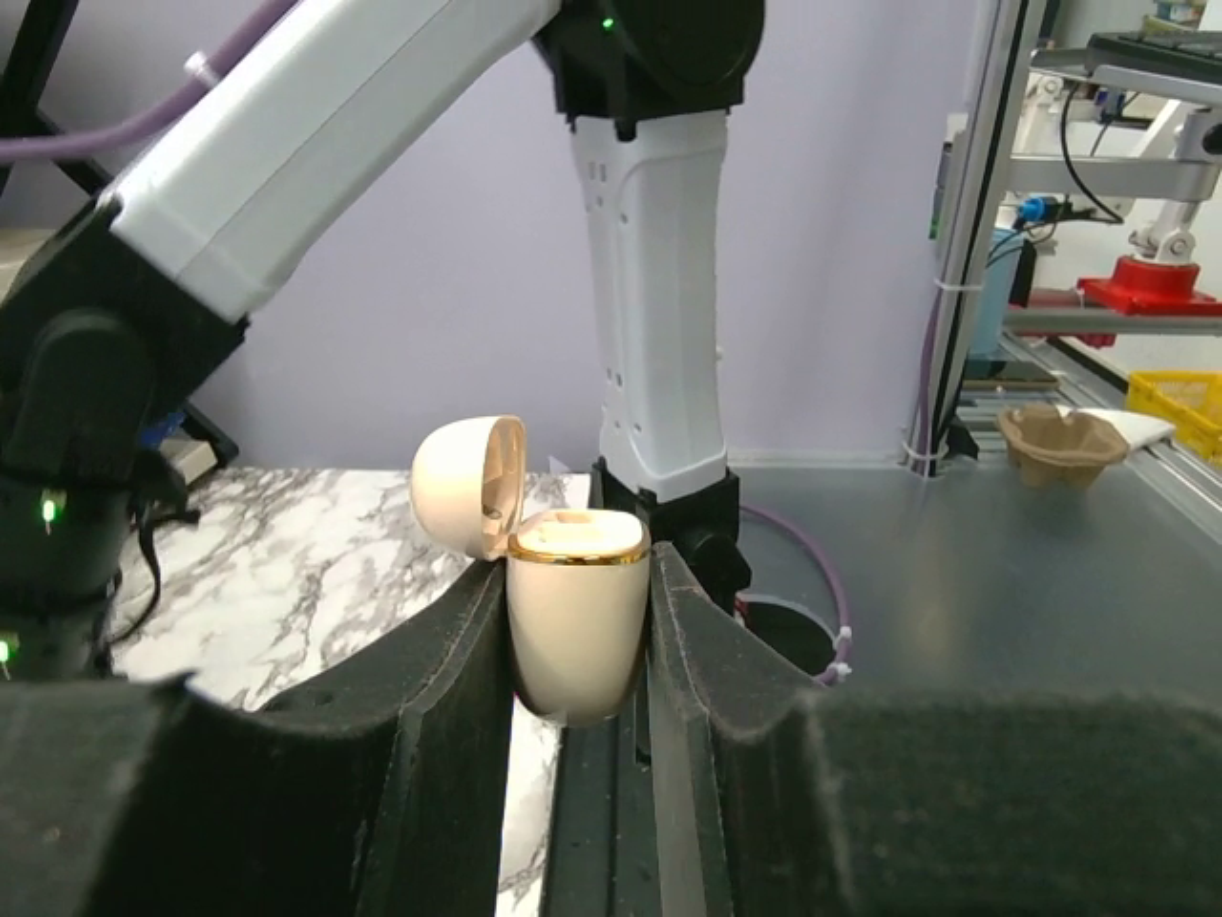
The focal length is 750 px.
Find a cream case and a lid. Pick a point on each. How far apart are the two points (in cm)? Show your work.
Cream case: at (579, 562), depth ~ 11.7 cm
Lid: at (468, 469), depth ~ 12.4 cm
Difference across the image ~ 2.4 cm
Depth difference = 12.4 - 11.7 = 0.7 cm
Straight-line distance = sqrt(difference across the image**2 + depth difference**2) = sqrt(2.4**2 + 0.7**2) = 2.5 cm
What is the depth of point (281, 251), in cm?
26.5
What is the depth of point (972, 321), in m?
0.671
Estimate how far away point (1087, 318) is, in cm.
111.8
